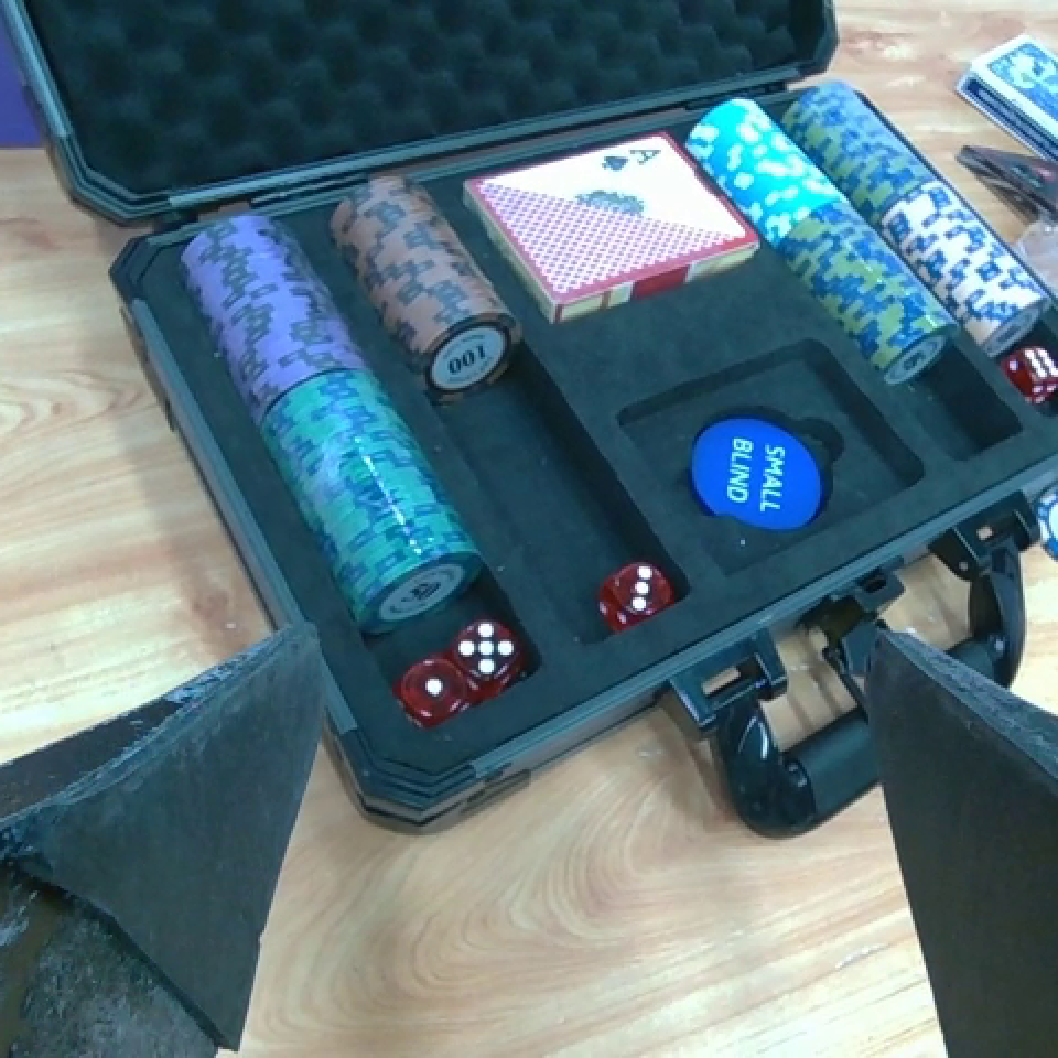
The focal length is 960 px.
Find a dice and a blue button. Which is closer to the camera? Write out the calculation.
Dice: at (635, 594), depth ≈ 28.6 cm
Blue button: at (752, 461), depth ≈ 33.6 cm
Compare the depths: 28.6 < 33.6
Answer: dice
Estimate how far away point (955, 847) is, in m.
0.113
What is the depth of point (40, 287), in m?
0.350
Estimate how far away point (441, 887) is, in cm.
27.9
